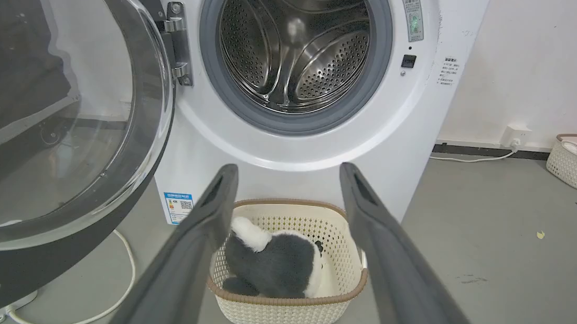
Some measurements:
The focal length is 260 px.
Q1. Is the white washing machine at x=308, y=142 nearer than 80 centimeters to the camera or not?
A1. yes

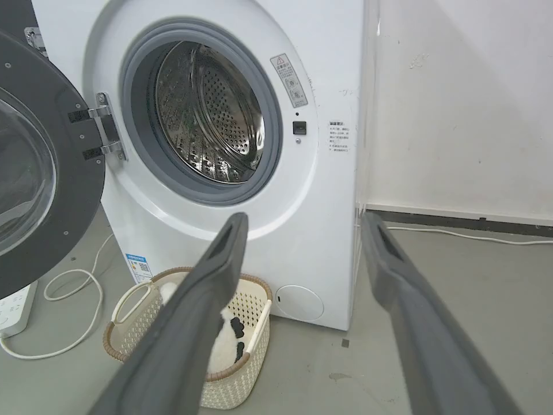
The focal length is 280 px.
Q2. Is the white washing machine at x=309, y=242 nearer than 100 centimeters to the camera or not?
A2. yes

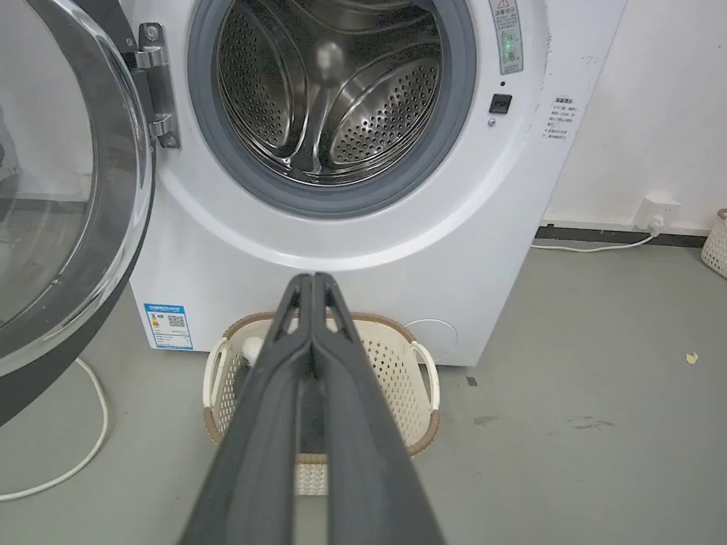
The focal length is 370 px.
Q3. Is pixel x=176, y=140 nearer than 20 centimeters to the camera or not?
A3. no

